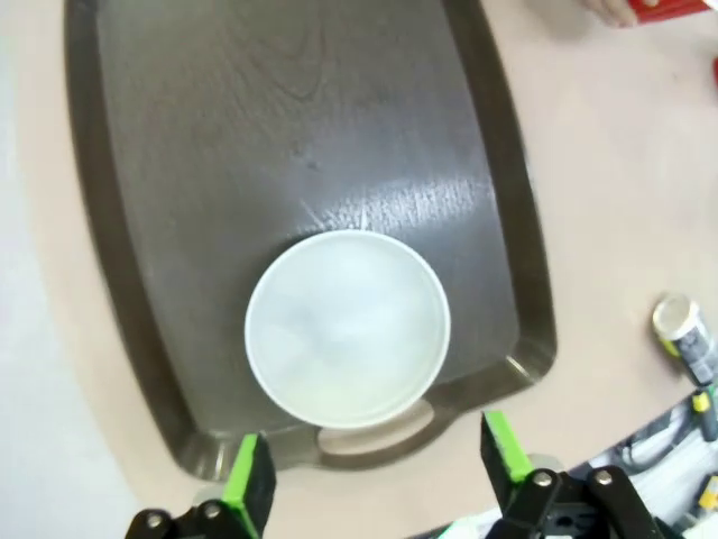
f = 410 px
the bowl at (349, 328) grip opening: 11 cm.
